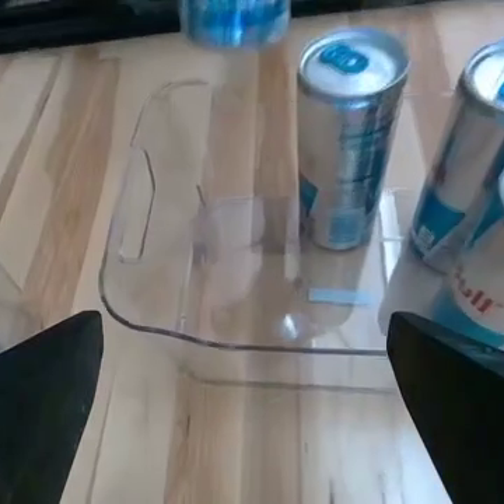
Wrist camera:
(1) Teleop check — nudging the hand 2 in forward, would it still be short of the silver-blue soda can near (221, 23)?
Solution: yes
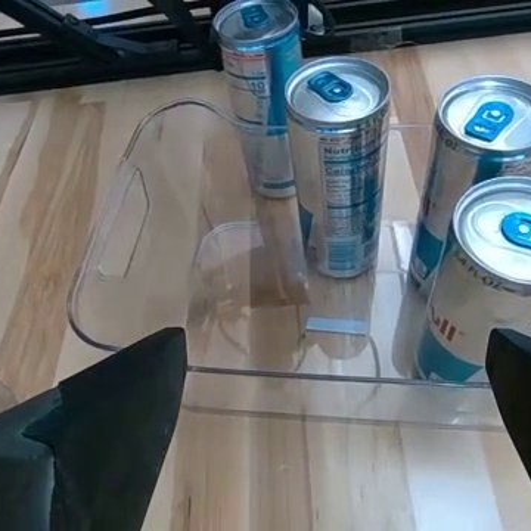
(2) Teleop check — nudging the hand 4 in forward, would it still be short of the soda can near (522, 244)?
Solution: no
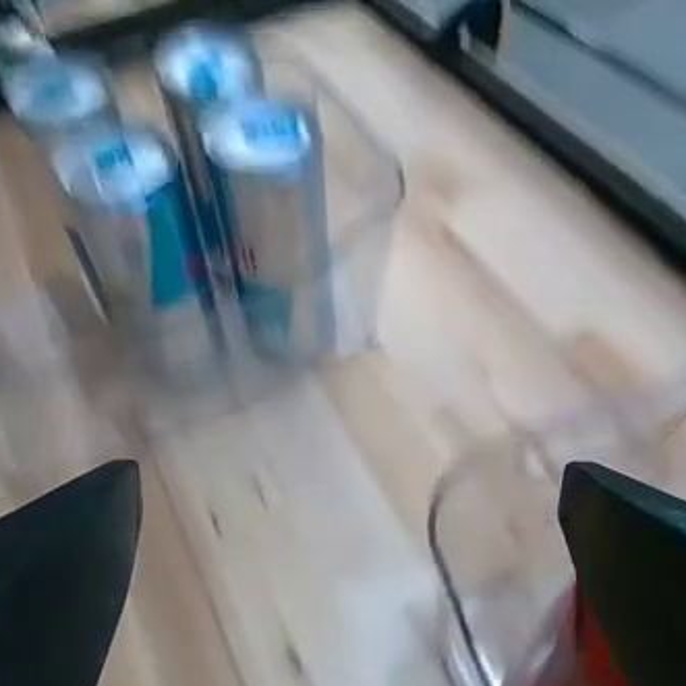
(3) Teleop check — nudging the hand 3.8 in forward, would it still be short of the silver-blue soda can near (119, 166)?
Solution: yes
